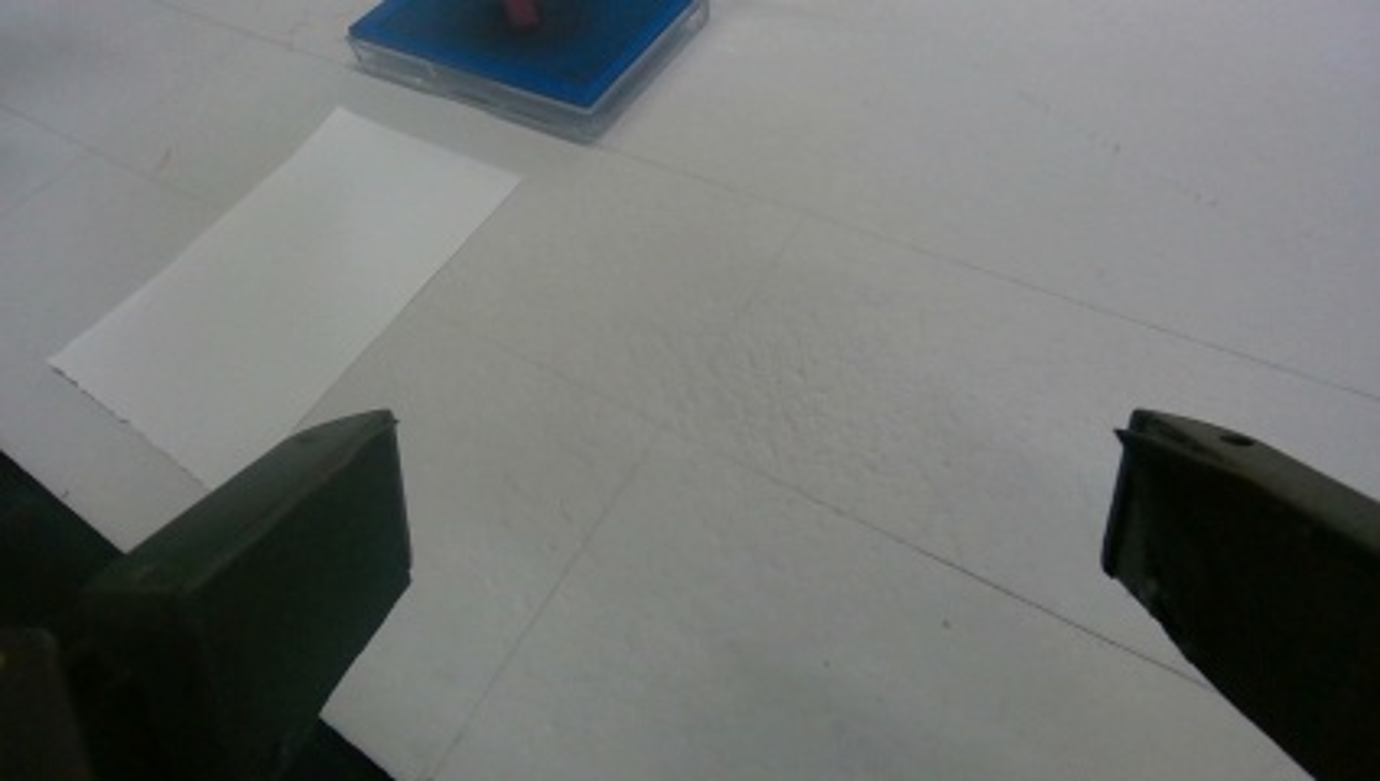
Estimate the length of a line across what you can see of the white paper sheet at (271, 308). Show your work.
Physical size ≈ 14.5 cm
Opposite edges: (135, 426), (450, 154)
Size in pixels = √((450 − 135)² + (426 − 154)²) = 416 px
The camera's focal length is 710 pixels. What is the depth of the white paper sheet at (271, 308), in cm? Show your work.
Depth = focal length × physical size ÷ size in pixels = 710 × 14.5 ÷ 416 = 24.7 cm
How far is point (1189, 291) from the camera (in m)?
0.211
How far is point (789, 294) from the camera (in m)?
0.225
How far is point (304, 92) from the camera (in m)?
0.316
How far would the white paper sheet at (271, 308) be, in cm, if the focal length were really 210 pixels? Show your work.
Depth = focal length × physical size ÷ size in pixels = 210 × 14.5 ÷ 416 = 7.3 cm
